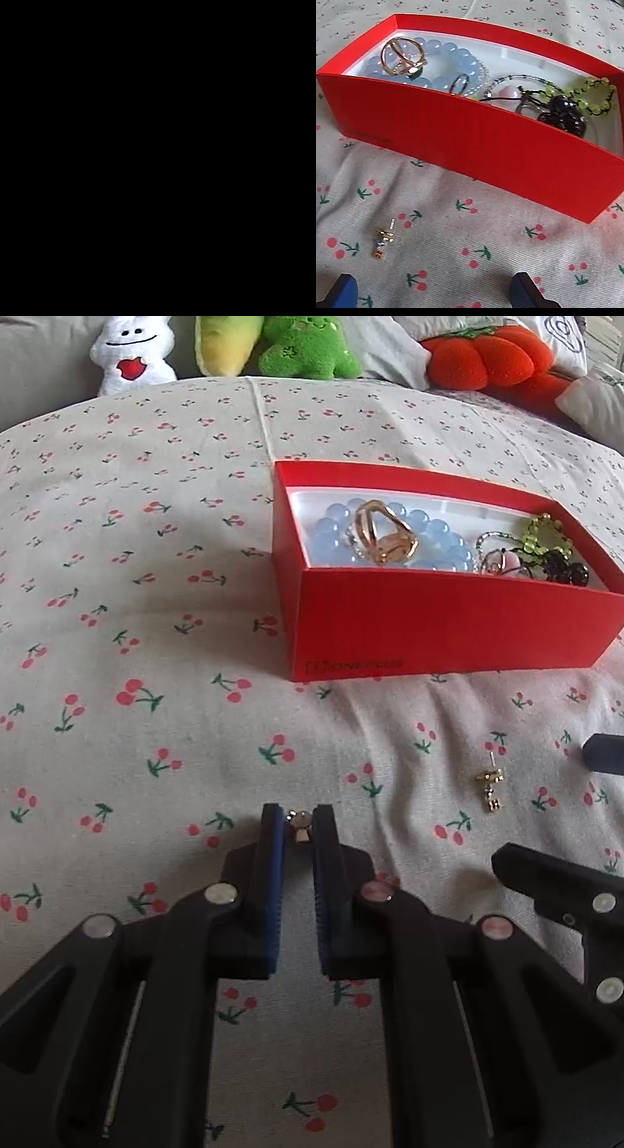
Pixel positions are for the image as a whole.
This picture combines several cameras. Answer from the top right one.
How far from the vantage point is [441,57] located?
0.533 feet

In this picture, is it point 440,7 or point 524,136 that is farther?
point 440,7

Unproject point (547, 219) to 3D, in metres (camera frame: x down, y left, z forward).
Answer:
(0.034, -0.043, 0.132)

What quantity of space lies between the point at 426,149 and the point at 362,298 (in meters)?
0.09

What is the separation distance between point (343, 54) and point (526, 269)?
163 millimetres

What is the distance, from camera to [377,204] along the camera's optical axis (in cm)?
13.1

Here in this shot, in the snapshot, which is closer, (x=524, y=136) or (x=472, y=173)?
(x=524, y=136)

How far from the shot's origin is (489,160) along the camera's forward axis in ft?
0.42

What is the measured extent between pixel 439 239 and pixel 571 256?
0.07 meters

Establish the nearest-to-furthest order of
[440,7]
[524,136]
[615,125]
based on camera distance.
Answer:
[524,136]
[615,125]
[440,7]

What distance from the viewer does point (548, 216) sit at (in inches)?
5.24

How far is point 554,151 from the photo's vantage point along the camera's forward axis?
0.11 metres

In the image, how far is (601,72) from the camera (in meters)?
0.15

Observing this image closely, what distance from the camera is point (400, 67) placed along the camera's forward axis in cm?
14.2

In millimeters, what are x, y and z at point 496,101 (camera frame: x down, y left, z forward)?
(-28, -14, 134)

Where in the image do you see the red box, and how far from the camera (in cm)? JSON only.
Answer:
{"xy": [490, 144], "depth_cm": 11.9}

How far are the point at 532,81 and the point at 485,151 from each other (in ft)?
0.21

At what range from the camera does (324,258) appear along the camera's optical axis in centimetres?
10.7
